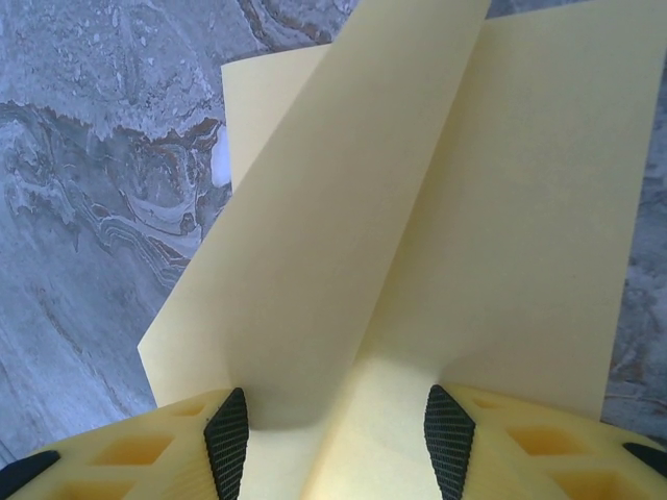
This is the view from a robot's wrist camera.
- In this picture, how far from the camera is point [78, 339]?
- 233 millimetres.
- what is distance of point [23, 56] to the camera
- 190 millimetres.
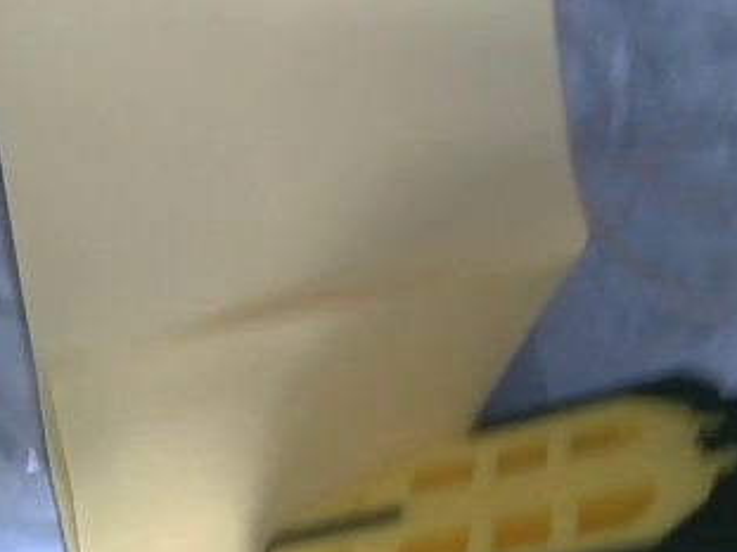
- In this picture, how far from the camera is point [351, 93]?
- 142 millimetres.
- what is distance of point [463, 280] to the camera
- 158 millimetres.
